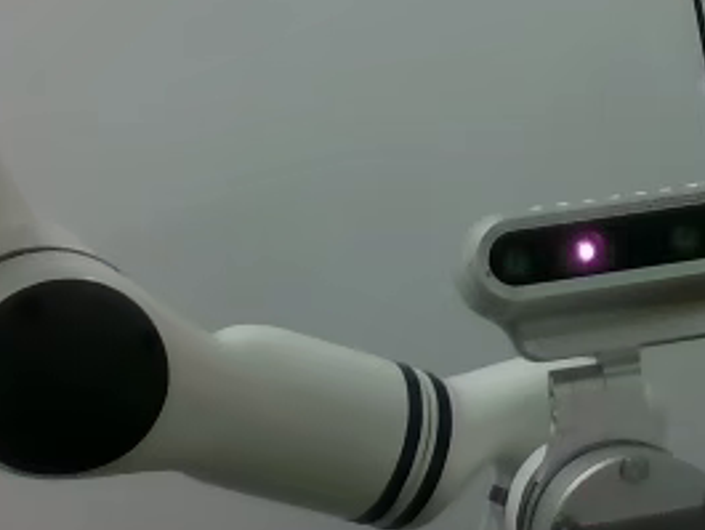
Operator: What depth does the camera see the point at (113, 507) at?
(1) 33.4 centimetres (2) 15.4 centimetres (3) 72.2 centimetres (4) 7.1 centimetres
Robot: 3
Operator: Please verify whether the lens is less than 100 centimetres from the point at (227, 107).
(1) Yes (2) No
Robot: 1
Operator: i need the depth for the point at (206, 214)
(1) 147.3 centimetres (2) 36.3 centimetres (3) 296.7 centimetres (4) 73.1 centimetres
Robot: 4
